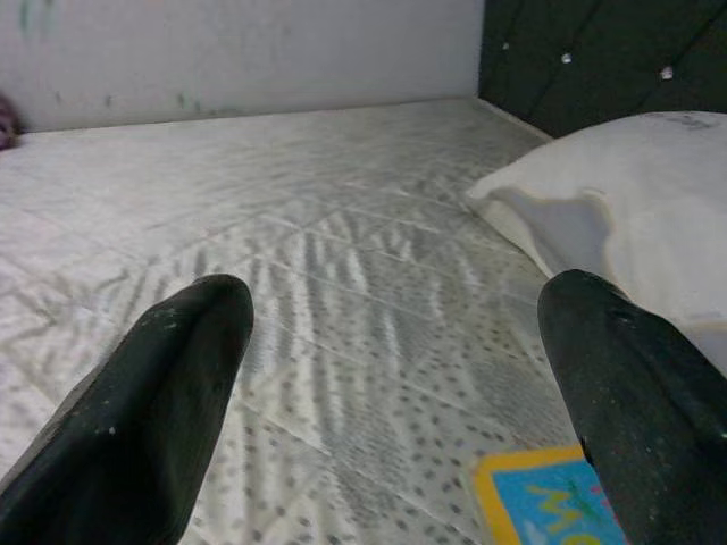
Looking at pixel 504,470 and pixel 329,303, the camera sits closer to pixel 504,470.
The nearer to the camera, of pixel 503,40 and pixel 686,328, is pixel 686,328.
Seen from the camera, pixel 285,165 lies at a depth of 92.0 cm.
